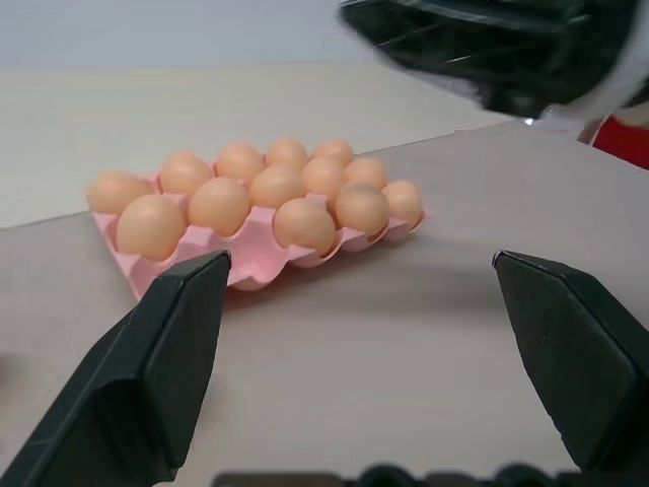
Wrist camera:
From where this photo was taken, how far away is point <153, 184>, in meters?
0.285

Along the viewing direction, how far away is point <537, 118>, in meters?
0.160

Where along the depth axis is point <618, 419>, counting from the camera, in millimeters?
61

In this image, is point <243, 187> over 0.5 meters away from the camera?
no

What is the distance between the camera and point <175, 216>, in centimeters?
24.4

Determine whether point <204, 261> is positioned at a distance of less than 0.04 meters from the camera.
no

